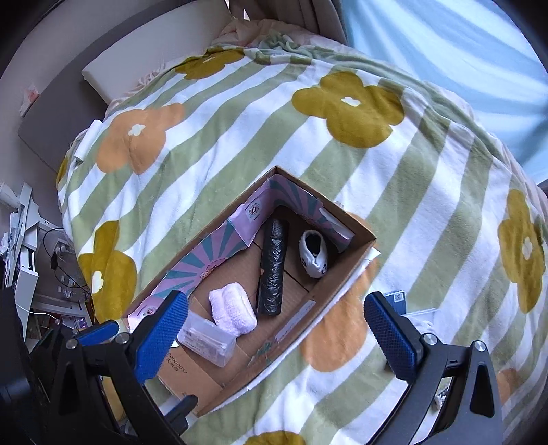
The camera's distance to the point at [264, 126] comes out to 0.398 m.
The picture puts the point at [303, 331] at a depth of 0.205 m.
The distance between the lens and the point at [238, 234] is 0.296 m.
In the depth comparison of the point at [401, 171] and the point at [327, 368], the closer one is the point at [327, 368].
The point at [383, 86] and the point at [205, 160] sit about 0.481 m from each other.
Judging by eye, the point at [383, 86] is 0.383 m from the camera.
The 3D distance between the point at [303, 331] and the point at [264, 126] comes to 0.386 m.
